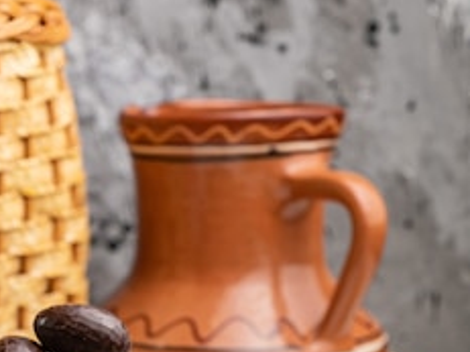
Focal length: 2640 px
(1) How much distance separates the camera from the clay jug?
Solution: 1.095m
